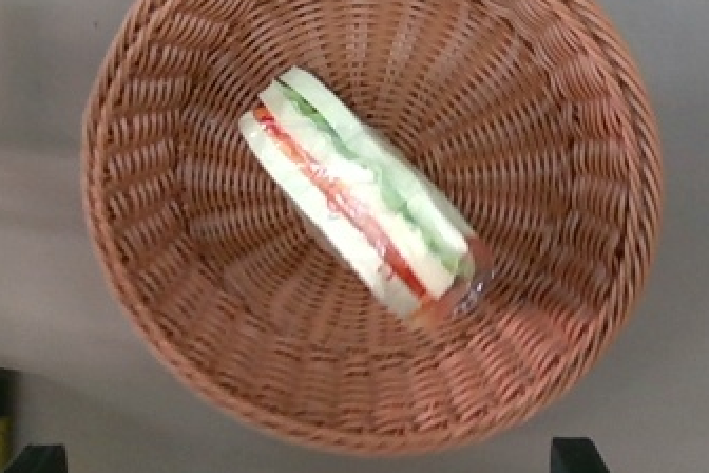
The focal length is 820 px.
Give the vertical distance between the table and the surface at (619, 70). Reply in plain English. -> It's 0.057 m up.
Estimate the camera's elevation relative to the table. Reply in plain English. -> It's 0.450 m up.
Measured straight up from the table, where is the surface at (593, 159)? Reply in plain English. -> It's 0.030 m up.
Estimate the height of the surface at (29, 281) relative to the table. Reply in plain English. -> Its height is 0.000 m.
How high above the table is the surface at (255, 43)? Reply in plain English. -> It's 0.017 m up.
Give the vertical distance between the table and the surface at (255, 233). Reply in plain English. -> It's 0.017 m up.
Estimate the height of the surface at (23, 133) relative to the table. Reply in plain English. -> Its height is 0.000 m.
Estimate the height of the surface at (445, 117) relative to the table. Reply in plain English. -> Its height is 0.017 m.
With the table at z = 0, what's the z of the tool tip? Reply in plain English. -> The tips are 0.305 m up.
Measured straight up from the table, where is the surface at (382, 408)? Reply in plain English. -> Its height is 0.039 m.
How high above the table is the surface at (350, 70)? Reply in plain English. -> It's 0.020 m up.
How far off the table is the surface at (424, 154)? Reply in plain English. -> Its height is 0.017 m.
